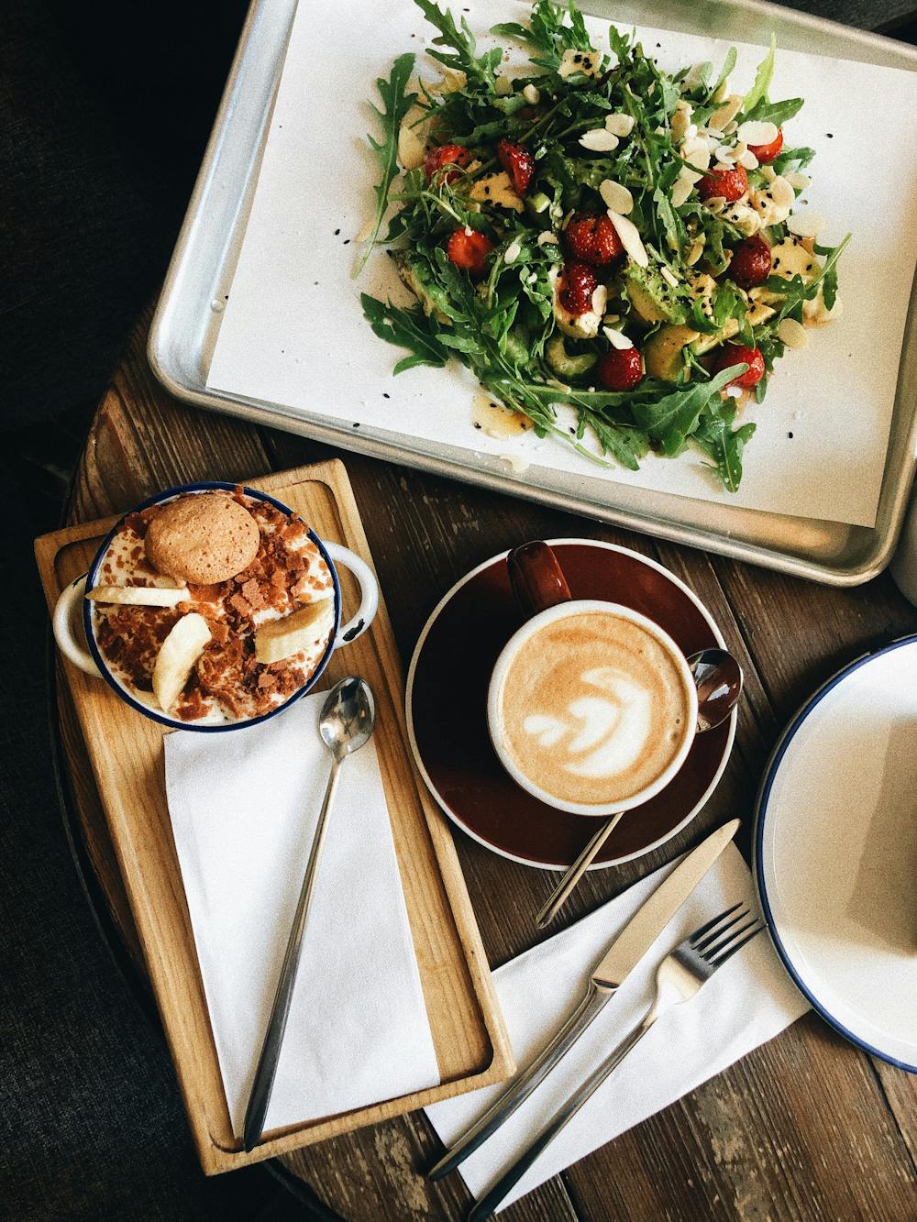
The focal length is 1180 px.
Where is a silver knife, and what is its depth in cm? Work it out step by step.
Position in the image: (596, 990)
Edge pixels: (439, 1178), (735, 819)
Size in the image = √((735 − 439)² + (1178 − 819)²) = 465 px
Physical size ≈ 21.6 cm
Depth = focal length × physical size / size in the image = 1180 × 21.6 / 465 = 54.8 cm
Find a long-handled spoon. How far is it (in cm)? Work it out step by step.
Position in the image: (341, 744)
Edge pixels: (246, 1148), (356, 678)
Size in the image = √((356 − 246)² + (1148 − 678)²) = 483 px
Physical size ≈ 22.2 cm
Depth = focal length × physical size / size in the image = 1180 × 22.2 / 483 = 54.2 cm
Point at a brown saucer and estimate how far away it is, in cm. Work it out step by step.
Position in the image: (464, 710)
Edge pixels: (502, 854), (593, 544)
Size in the image = √((593 − 502)² + (854 − 544)²) = 323 px
Physical size ≈ 15.0 cm
Depth = focal length × physical size / size in the image = 1180 × 15.0 / 323 = 54.8 cm
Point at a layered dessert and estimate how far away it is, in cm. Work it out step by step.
Position in the image: (212, 608)
Edge pixels: (92, 610), (334, 605)
Size in the image = √((334 − 92)² + (610 − 605)²) = 242 px
Physical size ≈ 10.1 cm
Depth = focal length × physical size / size in the image = 1180 × 10.1 / 242 = 49.2 cm
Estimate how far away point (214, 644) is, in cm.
49.3
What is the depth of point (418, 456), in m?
0.563
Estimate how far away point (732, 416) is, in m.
0.574
